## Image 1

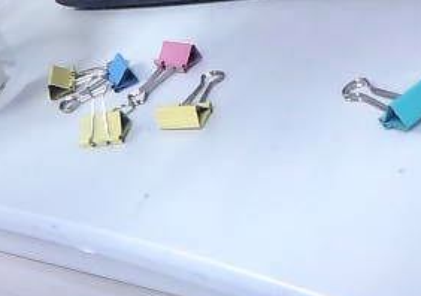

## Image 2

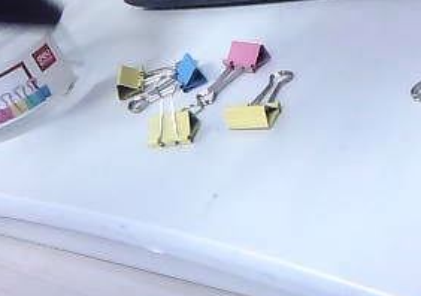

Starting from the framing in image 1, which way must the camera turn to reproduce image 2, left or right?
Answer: Left.
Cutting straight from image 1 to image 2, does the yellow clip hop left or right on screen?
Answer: Right.
